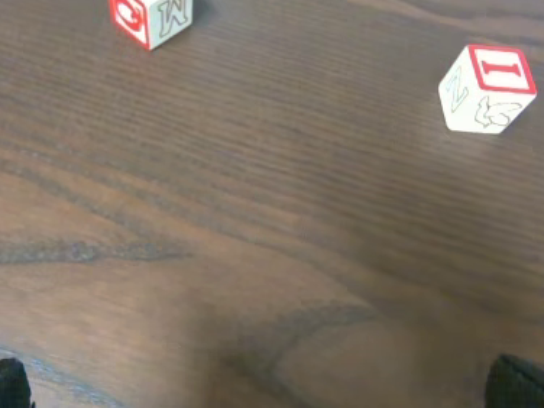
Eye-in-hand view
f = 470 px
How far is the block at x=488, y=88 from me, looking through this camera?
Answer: 21.3 cm
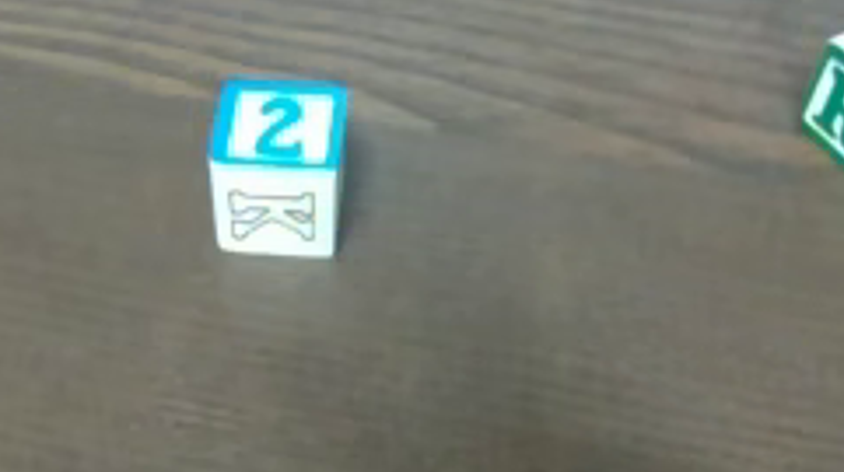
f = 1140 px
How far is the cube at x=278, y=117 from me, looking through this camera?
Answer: 26.4 cm
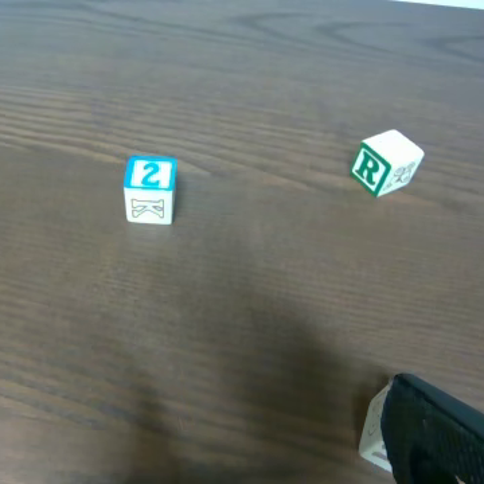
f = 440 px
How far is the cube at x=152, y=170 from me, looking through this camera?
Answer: 26.4 cm
